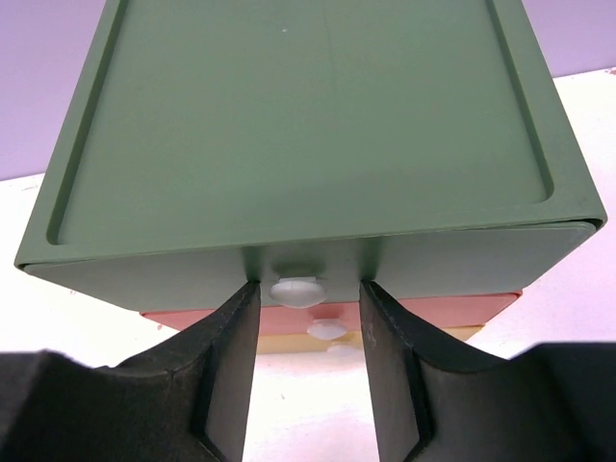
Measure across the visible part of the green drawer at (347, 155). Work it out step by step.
Actual size ~ 17.7 cm
Opposite edges: (53, 155), (580, 155)
Apparent size = 580 - 53 = 527 px
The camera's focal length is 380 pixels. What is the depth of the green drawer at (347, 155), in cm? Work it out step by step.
Distance from the camera = focal length * actual size / apparent size = 380 * 17.7 / 527 = 12.8 cm
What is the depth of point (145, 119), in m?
0.144
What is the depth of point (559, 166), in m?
0.108
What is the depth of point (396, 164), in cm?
12.0
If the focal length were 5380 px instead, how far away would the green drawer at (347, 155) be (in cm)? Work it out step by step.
Distance from the camera = focal length * actual size / apparent size = 5380 * 17.7 / 527 = 180.7 cm
